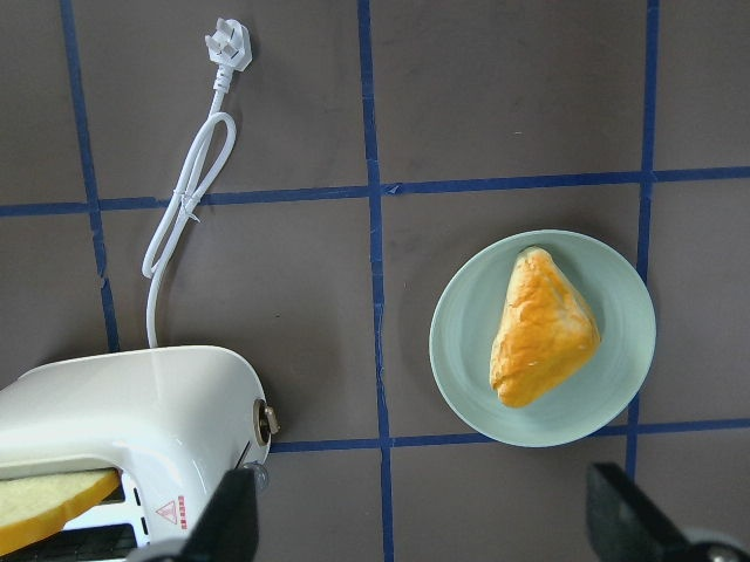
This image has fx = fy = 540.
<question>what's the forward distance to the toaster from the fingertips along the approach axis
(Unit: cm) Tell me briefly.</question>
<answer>20.2 cm forward.</answer>
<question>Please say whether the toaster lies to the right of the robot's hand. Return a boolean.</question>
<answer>false</answer>
